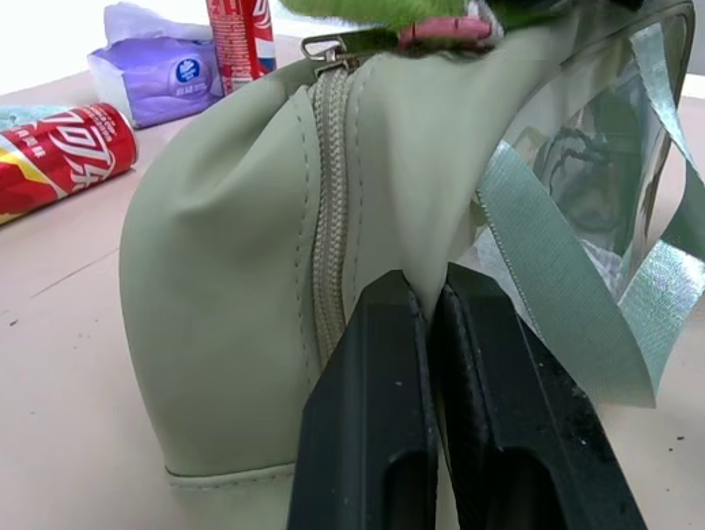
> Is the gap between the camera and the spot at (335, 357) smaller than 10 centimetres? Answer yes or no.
yes
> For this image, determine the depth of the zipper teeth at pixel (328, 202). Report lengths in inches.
approximately 4.3 inches
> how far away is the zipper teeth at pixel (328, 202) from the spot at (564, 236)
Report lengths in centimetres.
approximately 5.2 centimetres
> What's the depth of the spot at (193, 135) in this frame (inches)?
approximately 4.6 inches
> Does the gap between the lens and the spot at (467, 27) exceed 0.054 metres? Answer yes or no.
yes
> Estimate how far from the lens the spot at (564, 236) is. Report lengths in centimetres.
approximately 11.5 centimetres
